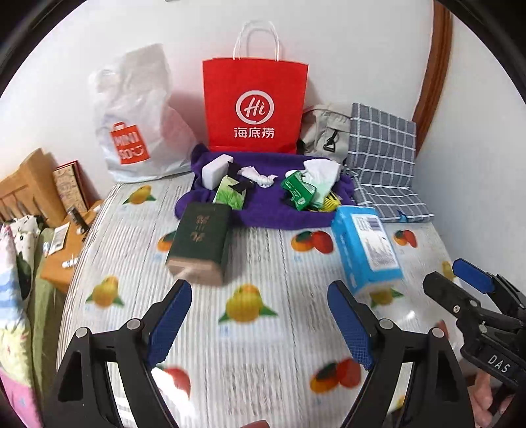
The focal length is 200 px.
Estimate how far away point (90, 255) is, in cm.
30.2
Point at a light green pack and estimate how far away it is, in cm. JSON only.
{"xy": [229, 197], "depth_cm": 36.8}
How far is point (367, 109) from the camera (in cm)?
37.5
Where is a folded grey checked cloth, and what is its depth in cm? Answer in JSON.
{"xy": [384, 158], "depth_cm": 44.4}
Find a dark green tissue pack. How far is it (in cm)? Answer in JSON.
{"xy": [200, 243], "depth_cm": 27.4}
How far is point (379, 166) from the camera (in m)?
0.455
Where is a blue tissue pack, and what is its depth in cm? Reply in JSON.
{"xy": [366, 246], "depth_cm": 29.4}
